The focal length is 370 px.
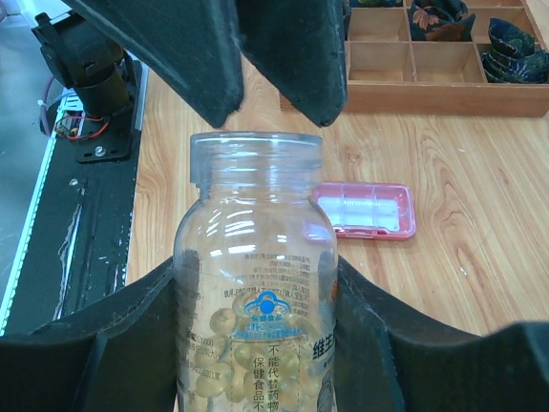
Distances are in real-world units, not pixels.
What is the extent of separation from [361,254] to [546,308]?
0.18 m

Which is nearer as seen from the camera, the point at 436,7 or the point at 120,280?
the point at 120,280

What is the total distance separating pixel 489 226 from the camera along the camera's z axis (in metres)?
0.40

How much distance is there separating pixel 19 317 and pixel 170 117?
0.30 meters

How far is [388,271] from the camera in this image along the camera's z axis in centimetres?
38.1

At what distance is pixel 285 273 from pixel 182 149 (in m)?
0.42

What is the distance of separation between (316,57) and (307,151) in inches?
1.82

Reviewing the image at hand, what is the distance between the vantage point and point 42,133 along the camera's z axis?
519 mm

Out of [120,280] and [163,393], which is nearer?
[163,393]

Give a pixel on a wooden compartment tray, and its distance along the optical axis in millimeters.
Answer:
(450, 97), 470 millimeters

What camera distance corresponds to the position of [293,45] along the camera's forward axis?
13.1cm

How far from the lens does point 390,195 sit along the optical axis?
0.42m

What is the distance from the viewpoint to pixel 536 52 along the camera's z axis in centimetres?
45.2

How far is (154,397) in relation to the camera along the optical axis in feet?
0.32

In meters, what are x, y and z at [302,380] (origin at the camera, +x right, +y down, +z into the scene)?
(0.008, 0.047, 0.100)

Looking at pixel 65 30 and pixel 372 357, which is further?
pixel 65 30

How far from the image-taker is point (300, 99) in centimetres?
13.3

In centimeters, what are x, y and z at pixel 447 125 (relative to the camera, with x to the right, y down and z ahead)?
(22.6, -10.6, 48.5)

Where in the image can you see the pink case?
(366,210)
